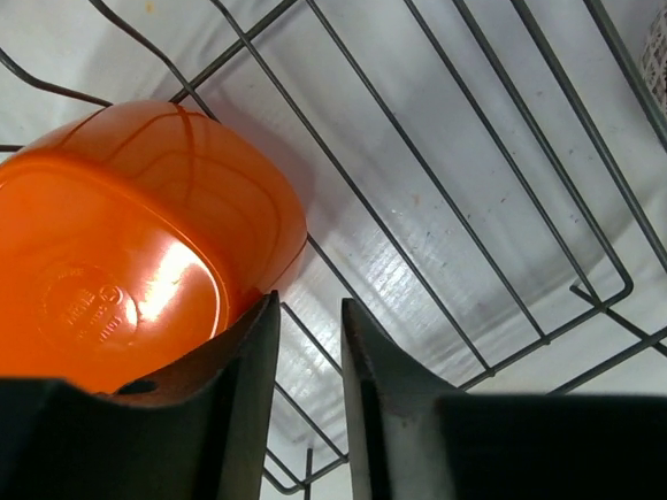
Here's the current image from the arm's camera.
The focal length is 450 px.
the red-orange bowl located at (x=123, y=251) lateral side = left
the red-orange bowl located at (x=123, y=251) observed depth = 12 centimeters
